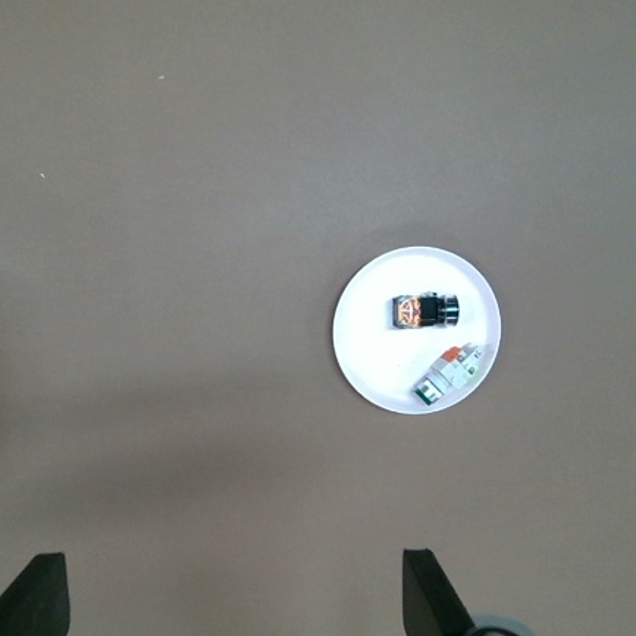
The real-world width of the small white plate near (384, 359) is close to 185 mm.
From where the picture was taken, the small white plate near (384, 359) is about 642 mm away.
